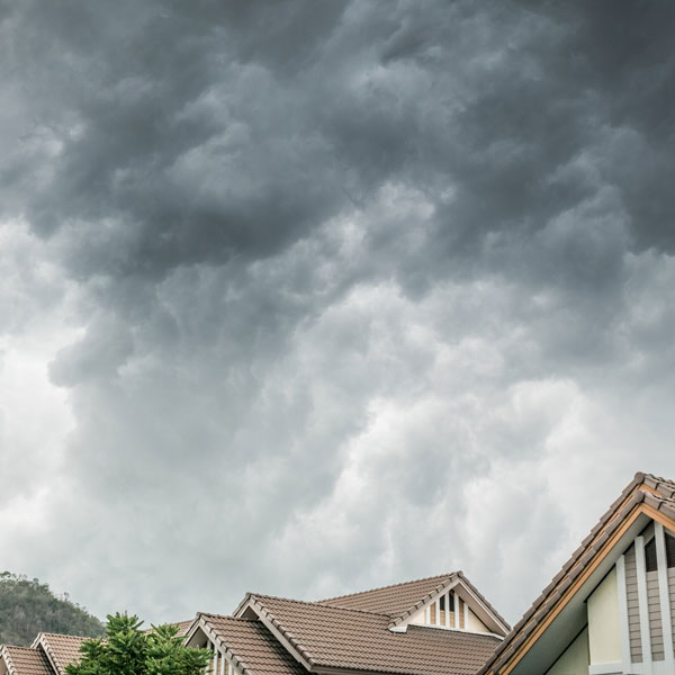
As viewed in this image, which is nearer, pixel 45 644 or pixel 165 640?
pixel 165 640

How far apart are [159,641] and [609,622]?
12.4 meters

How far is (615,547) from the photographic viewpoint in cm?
1318

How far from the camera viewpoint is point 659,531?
1290 centimetres

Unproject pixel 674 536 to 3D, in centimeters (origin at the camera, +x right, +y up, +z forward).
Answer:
(454, -268, 1266)

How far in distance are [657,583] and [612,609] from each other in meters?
0.86

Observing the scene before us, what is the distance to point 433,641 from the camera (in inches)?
1117

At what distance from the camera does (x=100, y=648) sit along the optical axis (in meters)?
23.3

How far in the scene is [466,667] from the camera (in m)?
27.3

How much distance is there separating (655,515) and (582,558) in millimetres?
1328

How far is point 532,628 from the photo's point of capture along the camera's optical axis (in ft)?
44.4

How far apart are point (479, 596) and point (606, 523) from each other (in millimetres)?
18187

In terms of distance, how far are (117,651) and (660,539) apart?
14.3m

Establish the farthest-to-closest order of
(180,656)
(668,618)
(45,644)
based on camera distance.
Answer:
(45,644)
(180,656)
(668,618)

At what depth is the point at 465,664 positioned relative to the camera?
90.2 feet

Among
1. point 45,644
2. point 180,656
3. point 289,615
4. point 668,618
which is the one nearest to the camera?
point 668,618

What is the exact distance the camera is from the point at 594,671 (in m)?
13.4

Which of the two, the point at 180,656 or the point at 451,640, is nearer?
the point at 180,656

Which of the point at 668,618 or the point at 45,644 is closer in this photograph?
the point at 668,618

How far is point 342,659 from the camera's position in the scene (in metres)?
24.3

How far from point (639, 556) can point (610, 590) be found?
734 millimetres

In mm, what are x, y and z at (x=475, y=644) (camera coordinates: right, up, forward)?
(4343, -9661, 29594)

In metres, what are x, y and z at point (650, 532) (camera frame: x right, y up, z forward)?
(4.37, -2.72, 13.09)
